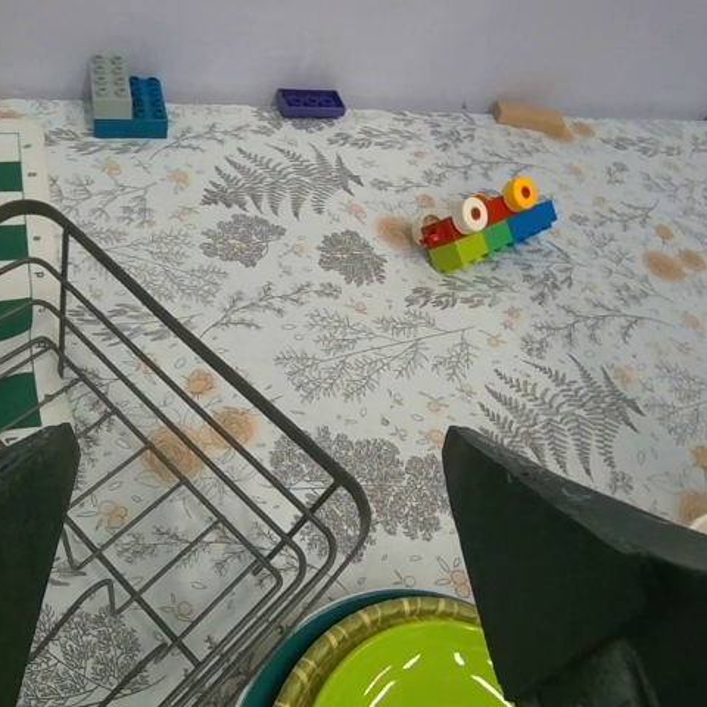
Does the gripper have to shift right to be in line with the lime-green plate @ (x=419, y=666), which stays put?
A. No B. Yes
B
For the lime-green plate @ (x=419, y=666), the stationary target, which direction must the rack @ (x=220, y=538) be moved horizontally in the image?
A. right B. left
A
In the picture, does the path from the lime-green plate @ (x=419, y=666) to the rack @ (x=220, y=538) go down or up?
A. down B. up
B
